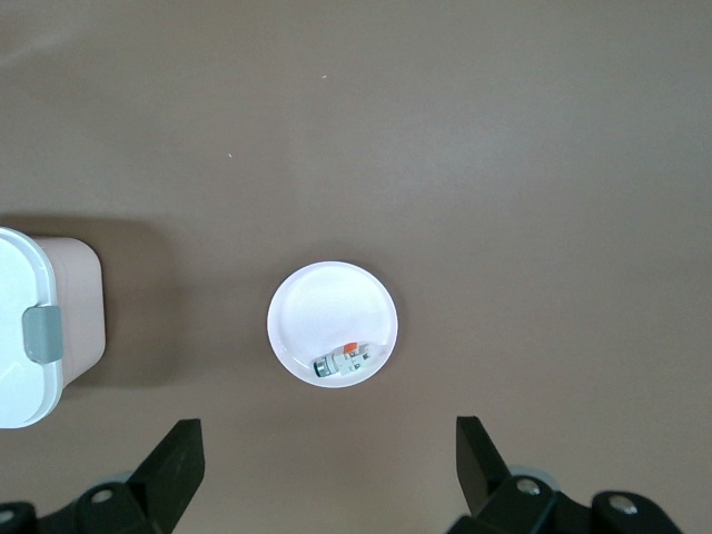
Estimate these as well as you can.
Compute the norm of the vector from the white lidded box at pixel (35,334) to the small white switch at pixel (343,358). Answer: Around 36.6 cm
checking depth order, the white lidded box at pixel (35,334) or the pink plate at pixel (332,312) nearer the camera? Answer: The white lidded box
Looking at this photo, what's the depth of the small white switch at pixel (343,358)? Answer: Around 59.9 cm
